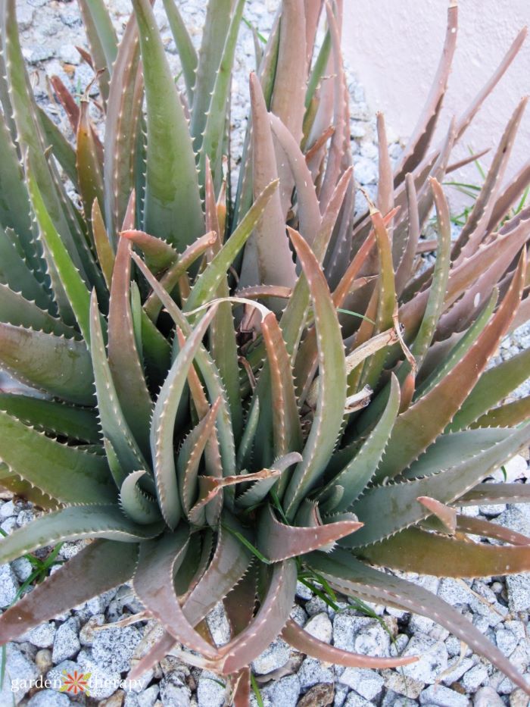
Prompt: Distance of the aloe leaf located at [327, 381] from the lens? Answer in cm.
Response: 72.4 centimeters

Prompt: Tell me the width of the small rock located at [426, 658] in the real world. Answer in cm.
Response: 4.0 centimeters

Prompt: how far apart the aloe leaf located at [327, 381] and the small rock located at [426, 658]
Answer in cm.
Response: 33.7 centimeters

